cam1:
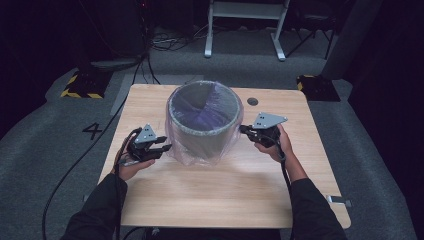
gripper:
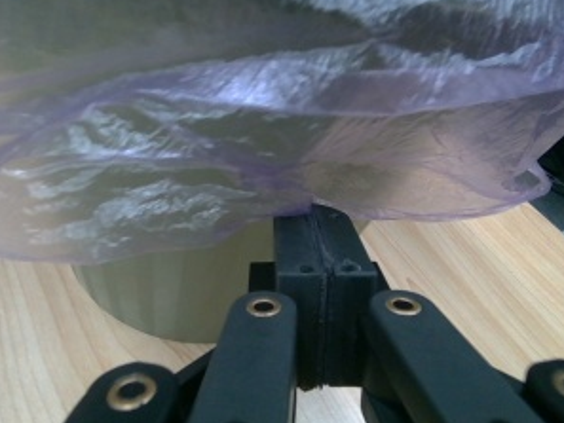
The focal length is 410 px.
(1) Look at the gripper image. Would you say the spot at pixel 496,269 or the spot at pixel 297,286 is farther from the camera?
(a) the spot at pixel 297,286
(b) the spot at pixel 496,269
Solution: b
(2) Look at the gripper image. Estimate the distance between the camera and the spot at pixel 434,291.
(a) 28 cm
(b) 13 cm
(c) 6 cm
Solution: a
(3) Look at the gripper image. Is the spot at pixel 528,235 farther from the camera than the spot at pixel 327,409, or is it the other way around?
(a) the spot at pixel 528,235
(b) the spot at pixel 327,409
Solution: a
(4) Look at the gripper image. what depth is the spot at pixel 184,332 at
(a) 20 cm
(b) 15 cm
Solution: a
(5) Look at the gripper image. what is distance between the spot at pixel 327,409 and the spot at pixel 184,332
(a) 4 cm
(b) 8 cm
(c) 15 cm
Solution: b
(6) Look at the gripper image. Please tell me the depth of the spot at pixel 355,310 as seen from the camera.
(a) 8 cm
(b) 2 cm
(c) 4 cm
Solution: a
